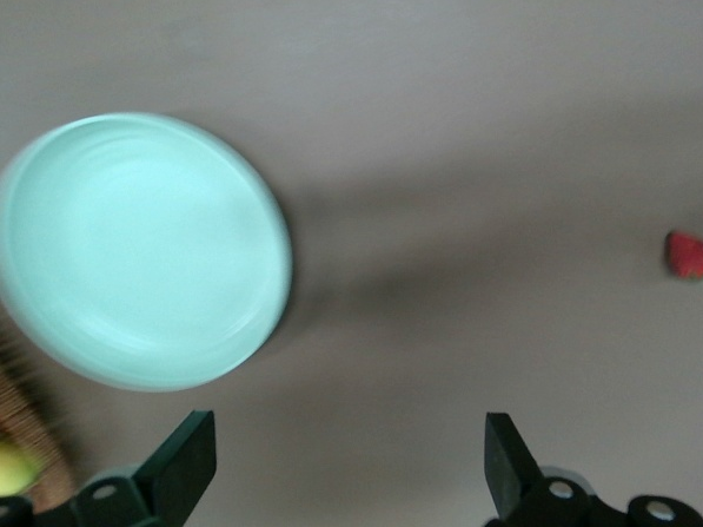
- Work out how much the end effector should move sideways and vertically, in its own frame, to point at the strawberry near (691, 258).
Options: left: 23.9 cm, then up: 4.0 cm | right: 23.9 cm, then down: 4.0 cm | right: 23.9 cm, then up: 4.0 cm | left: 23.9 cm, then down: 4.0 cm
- right: 23.9 cm, then up: 4.0 cm
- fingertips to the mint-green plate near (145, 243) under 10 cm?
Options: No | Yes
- No
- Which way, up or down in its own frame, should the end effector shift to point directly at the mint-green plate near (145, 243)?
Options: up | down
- up
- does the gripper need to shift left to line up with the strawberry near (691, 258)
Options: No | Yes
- No
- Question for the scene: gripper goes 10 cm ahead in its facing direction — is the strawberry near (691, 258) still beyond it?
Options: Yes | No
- Yes
